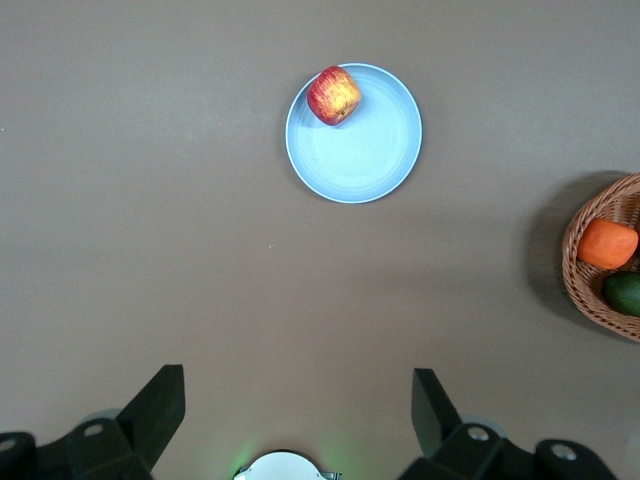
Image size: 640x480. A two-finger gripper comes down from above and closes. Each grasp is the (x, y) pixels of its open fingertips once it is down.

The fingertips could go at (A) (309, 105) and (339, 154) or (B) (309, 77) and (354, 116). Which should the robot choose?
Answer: B

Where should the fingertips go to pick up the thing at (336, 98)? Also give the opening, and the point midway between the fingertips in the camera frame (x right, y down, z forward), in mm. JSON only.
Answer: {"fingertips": [[307, 118], [358, 76]], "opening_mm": 90, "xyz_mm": [14, -205, 539]}

